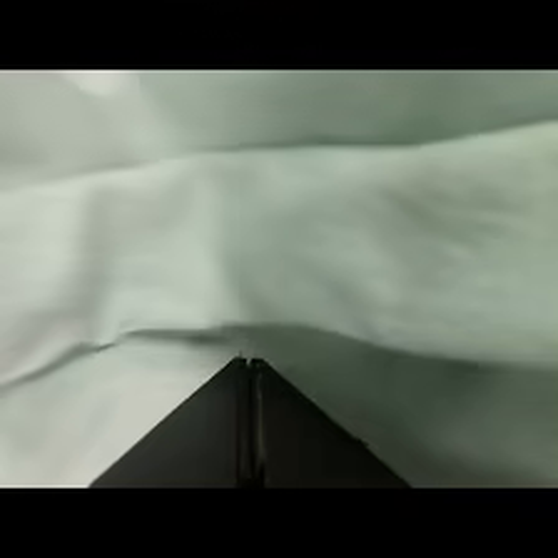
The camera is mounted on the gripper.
Let me know the depth of point 26,90. Use meters.
The z-distance from the camera to point 26,90 is 0.165 m.
How far does point 63,205 lie from the point of view of this shot? Use meters.
The camera sees point 63,205 at a depth of 0.181 m.
What's the distance from my viewpoint to point 75,188? Use meters.
From the viewpoint of this photo, point 75,188 is 0.182 m away.
Is point 21,354 nearer than 0.1 m to the camera or not?
no
Along the viewing direction, how far away is point 33,417? Use meters.
The z-distance from the camera to point 33,417 is 0.188 m.
depth of point 41,93
Use meters.
The distance between the lens and point 41,93 is 0.168 m.
Camera distance of point 61,374? Use meters.
The depth of point 61,374 is 0.191 m.
What distance is there between point 63,205 and point 21,354? Use meters.
As the crow flies, point 63,205 to point 21,354 is 0.047 m.
